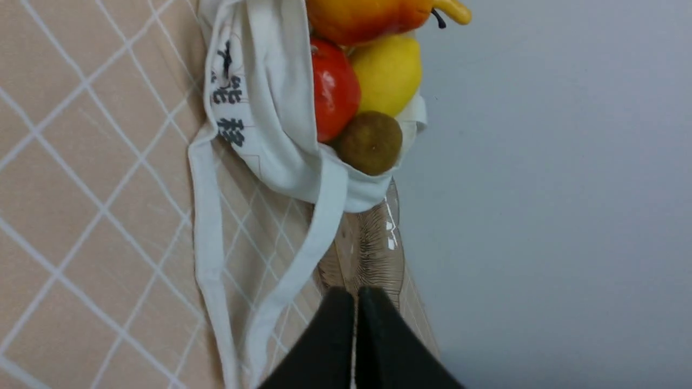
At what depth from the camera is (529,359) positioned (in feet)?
3.090

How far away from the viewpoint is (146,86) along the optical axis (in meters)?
0.276

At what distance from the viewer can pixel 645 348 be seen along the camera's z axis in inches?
32.82

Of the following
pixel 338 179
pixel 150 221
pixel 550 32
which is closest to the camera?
pixel 150 221

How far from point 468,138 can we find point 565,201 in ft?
0.540

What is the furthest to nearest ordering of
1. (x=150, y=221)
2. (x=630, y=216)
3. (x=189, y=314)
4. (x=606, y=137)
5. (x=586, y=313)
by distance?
(x=586, y=313) > (x=630, y=216) > (x=606, y=137) > (x=189, y=314) > (x=150, y=221)

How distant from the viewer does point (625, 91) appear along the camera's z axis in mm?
543

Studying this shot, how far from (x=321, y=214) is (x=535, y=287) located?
609 millimetres

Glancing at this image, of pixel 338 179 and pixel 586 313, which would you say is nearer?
pixel 338 179

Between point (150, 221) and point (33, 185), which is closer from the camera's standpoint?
point (33, 185)

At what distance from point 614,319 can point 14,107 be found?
0.865 m

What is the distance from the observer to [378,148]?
34.8cm

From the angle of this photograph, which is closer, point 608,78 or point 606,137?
point 608,78

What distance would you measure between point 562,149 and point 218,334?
1.604ft

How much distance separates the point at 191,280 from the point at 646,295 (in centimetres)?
72.0

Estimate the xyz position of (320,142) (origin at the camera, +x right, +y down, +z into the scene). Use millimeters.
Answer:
(-20, -43, 360)

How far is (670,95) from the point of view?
1.755 feet

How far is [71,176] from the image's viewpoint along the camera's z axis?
0.738ft

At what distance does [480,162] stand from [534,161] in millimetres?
67

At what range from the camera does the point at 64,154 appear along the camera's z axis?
0.729 ft

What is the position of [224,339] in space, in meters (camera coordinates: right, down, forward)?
(-0.077, 0.087, 0.305)

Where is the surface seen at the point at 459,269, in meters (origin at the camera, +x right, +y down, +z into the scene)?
(0.186, 0.116, 0.815)

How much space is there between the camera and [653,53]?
1.667 ft
